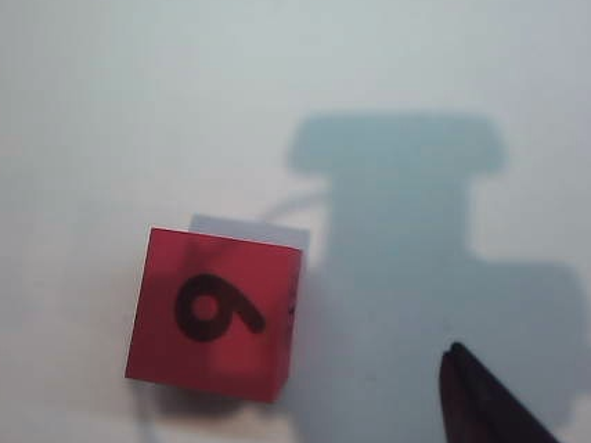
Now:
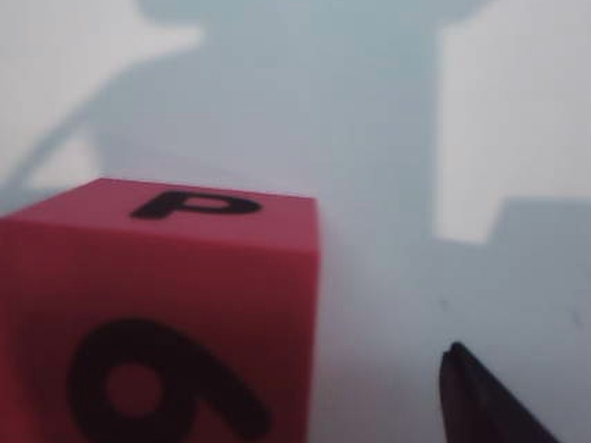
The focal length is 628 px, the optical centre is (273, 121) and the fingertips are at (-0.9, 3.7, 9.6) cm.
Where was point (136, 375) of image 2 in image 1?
[206, 301]
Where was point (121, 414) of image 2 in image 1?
[198, 319]
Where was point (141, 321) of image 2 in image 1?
[211, 275]
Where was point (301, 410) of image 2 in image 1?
[279, 319]
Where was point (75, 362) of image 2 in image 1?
[179, 293]
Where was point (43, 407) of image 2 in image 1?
[163, 314]
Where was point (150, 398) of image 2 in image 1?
[212, 311]
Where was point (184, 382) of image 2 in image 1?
[228, 305]
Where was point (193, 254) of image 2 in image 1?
[235, 245]
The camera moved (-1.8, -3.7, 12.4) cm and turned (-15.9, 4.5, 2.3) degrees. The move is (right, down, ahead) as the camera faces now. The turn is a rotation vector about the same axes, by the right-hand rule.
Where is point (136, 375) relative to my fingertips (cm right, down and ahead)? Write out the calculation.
Same point in image 1: (206, 301)
Lens distortion: small
With the camera's turn undone = (206, 301) rotated by (15.9, -4.5, -2.3) degrees = (163, 126)
Parallax in y = 126 - 375 = -249 px
Pixels from centre = 126 - 121 = 5 px
Depth = (focal length * move down - pixels from centre * move ahead) / parallax = (628 * (-3.7) - 5 * 12.4) / (-249) = (-2323.6 - 62) / (-249) = -2385.6 / (-249) = 9.6 cm
Right of the camera = (x - centre x) * depth / focal length = (136 - 273) * 9.6 / 628 = -2.1 cm
Down from the camera = (y - centre y) * depth / focal length = (375 - 121) * 9.6 / 628 = 3.9 cm
From the fingertips = (right, down, depth) - fingertips = (-2.1, 3.9, 9.6) - (-0.9, 3.7, 9.6) = (-1.2, 0.2, 0.0) cm
Would the fingertips close on that exact spot? yes
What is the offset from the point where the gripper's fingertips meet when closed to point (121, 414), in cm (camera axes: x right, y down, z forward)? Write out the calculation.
Same point in image 1: (198, 319)
Lens distortion: small
With the camera's turn undone = (198, 319) rotated by (15.9, -4.5, -2.3) degrees = (156, 143)
Parallax in y = 143 - 414 = -271 px
Pixels from centre = 143 - 121 = 22 px
Depth = (focal length * move down - pixels from centre * move ahead) / parallax = (628 * (-3.7) - 22 * 12.4) / (-271) = (-2323.6 - 272.8) / (-271) = -2596.4 / (-271) = 9.6 cm
Right of the camera = (x - centre x) * depth / focal length = (121 - 273) * 9.6 / 628 = -2.3 cm
Down from the camera = (y - centre y) * depth / focal length = (414 - 121) * 9.6 / 628 = 4.5 cm
From the fingertips = (right, down, depth) - fingertips = (-2.3, 4.5, 9.6) - (-0.9, 3.7, 9.6) = (-1.4, 0.8, 0.0) cm
Would the fingertips close on that exact spot? yes
